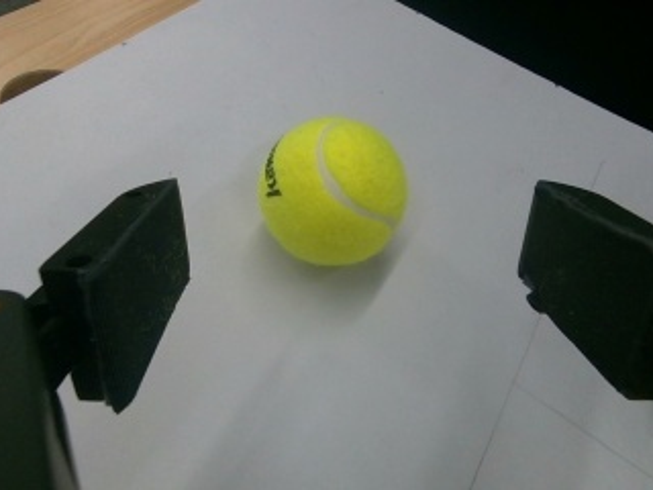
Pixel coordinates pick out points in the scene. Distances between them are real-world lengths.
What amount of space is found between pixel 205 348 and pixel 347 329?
64 mm

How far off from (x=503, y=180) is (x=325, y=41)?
0.166 m

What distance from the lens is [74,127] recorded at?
24.3 centimetres

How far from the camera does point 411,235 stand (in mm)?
241

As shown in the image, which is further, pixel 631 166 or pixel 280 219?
pixel 631 166

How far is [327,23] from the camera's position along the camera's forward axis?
34.4 cm

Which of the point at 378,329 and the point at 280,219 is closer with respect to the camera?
the point at 280,219

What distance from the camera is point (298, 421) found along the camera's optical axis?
178 millimetres

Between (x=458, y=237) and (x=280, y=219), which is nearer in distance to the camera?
(x=280, y=219)

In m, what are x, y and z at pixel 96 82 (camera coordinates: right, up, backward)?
(-0.138, 0.098, -0.265)

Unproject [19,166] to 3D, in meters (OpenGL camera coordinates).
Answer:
(-0.155, 0.040, -0.222)

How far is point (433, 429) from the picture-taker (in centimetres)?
18.5

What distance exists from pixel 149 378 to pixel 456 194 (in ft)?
0.627

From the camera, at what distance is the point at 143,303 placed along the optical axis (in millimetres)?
85

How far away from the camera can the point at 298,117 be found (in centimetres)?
27.9

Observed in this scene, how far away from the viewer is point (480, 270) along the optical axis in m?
0.236

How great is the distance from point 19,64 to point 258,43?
0.160 meters

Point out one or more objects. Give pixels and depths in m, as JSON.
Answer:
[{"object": "ball", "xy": [337, 188], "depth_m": 0.172}]
